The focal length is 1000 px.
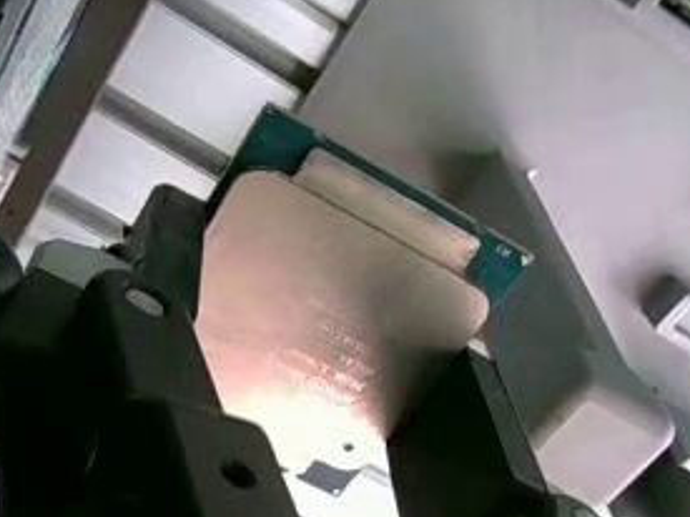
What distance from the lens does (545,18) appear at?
12.60 inches

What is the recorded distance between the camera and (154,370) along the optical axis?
97 millimetres

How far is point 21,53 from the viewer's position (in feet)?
0.53

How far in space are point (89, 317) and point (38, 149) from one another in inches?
8.73

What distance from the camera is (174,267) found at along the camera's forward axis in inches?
4.97

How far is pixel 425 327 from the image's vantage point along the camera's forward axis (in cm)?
14.7

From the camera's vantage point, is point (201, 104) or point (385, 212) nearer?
point (385, 212)

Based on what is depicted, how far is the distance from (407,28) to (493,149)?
0.05 metres

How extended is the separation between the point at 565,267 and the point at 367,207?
0.14m

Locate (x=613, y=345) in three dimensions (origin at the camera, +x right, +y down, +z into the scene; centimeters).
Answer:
(6.2, 2.1, 23.9)

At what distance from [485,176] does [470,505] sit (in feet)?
0.71

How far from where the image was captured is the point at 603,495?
0.23 meters

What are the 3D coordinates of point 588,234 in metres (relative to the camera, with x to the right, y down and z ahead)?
(0.082, -0.007, 0.353)

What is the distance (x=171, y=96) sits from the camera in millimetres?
328

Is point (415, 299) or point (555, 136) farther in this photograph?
point (555, 136)

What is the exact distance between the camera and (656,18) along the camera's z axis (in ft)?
0.98

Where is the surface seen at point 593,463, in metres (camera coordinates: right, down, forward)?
(0.054, 0.045, 0.221)

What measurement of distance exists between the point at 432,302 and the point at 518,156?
20.2cm

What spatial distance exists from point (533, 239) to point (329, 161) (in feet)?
0.53

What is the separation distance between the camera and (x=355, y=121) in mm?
331
